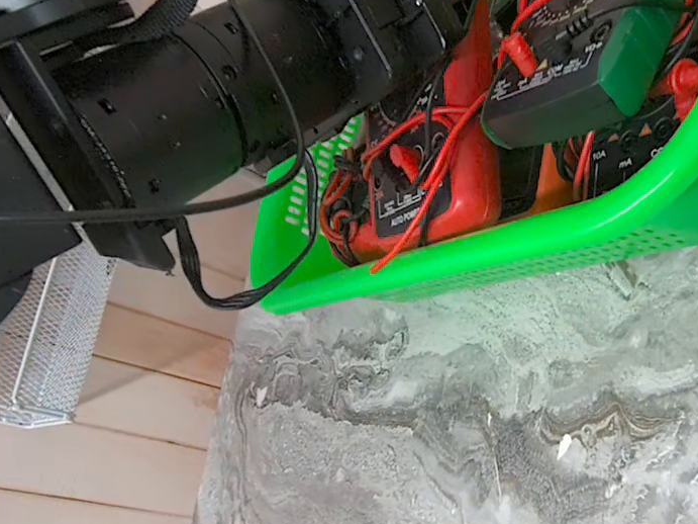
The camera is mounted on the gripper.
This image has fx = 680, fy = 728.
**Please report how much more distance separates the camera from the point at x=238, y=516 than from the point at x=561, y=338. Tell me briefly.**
Estimated 281 millimeters.

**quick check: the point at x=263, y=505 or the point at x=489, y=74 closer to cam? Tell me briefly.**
The point at x=489, y=74, it seems.

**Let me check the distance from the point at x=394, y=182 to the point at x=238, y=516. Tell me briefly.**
About 382 millimeters.

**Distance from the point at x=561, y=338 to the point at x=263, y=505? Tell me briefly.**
Estimated: 348 millimeters.

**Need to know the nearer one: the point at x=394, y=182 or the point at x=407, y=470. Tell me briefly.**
The point at x=394, y=182 sits closer.

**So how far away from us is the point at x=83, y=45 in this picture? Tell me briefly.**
Estimated at 262 millimeters.

